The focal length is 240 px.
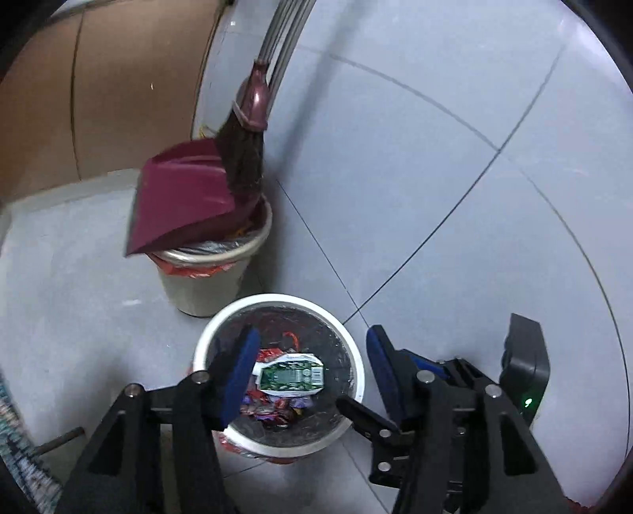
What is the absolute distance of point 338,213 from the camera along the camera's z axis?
0.377 metres

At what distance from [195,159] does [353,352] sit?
498 millimetres

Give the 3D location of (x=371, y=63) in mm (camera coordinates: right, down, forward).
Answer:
(82, -289, 247)

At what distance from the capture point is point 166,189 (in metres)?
0.377

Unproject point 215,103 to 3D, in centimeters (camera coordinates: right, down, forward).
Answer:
(-25.2, -42.0, 48.4)

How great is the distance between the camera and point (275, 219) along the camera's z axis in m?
0.554

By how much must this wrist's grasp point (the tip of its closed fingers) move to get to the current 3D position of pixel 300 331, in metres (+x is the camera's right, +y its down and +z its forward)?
(-0.022, 0.080, 0.289)

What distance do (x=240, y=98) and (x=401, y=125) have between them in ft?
0.853

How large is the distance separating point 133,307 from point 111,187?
1.674 ft

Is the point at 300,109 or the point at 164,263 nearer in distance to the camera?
the point at 164,263

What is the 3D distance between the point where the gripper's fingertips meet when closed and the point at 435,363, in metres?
0.161

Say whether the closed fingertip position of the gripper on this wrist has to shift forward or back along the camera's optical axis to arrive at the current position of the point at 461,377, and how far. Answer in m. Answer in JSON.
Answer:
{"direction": "forward", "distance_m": 0.062}

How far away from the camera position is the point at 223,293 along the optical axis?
1.672 feet

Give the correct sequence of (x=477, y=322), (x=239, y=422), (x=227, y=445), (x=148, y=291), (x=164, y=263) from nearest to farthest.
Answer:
1. (x=477, y=322)
2. (x=227, y=445)
3. (x=239, y=422)
4. (x=164, y=263)
5. (x=148, y=291)

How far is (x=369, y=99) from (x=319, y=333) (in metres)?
0.376

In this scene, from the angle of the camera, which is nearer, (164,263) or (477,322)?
(477,322)

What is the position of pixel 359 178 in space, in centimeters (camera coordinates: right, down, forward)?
(6.5, -12.5, 32.6)

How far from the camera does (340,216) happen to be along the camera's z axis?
0.374 meters

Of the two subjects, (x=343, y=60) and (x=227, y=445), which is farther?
(x=343, y=60)

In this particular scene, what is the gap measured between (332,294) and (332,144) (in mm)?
255

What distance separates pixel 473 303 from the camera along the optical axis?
219mm

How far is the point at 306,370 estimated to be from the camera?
41.0 centimetres

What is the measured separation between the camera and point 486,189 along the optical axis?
0.186 meters

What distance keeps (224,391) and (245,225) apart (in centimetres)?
38.0

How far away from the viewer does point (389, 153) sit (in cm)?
27.4

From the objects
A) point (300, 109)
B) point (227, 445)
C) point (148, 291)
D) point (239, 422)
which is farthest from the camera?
point (148, 291)

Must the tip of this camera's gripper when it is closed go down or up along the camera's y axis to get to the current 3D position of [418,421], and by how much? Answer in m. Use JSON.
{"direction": "down", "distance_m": 0.017}
